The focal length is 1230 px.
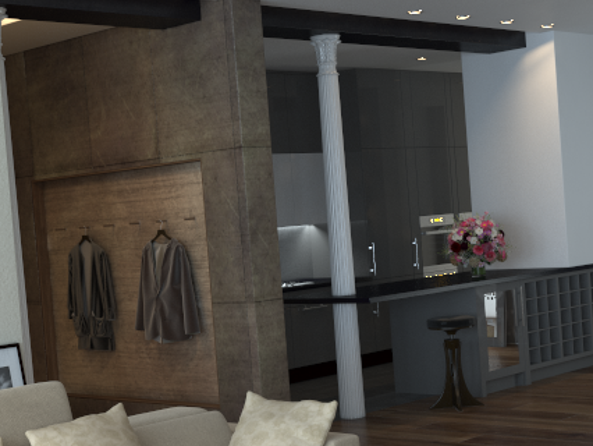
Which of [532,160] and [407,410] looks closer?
[407,410]

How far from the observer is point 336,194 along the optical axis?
30.6 feet

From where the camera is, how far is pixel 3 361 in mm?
6594

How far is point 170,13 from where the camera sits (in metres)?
8.02

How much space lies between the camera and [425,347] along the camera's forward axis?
33.7 feet

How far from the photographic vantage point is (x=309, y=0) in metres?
8.38

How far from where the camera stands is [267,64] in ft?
38.2

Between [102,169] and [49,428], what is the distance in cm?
431

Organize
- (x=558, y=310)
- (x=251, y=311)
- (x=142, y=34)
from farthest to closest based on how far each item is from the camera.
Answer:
(x=558, y=310) → (x=142, y=34) → (x=251, y=311)

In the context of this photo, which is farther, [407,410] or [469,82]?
[469,82]

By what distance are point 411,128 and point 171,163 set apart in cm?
495

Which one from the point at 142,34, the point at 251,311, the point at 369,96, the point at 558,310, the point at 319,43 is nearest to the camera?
the point at 251,311

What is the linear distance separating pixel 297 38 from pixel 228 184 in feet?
5.73

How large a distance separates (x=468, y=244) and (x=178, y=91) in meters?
3.12

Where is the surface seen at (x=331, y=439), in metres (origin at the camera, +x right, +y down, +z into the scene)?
(0.15, 0.93, 5.28)

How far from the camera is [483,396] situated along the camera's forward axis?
9.90m

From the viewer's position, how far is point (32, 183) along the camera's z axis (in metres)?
9.67

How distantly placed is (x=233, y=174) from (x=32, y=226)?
2324 millimetres

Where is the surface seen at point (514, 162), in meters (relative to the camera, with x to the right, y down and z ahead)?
(1.96, -0.54, 11.16)

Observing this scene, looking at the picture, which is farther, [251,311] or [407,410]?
[407,410]

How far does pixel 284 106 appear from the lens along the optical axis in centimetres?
1220

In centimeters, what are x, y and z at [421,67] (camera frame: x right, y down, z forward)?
(129, -160, 1287)

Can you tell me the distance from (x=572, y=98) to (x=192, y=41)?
164 inches
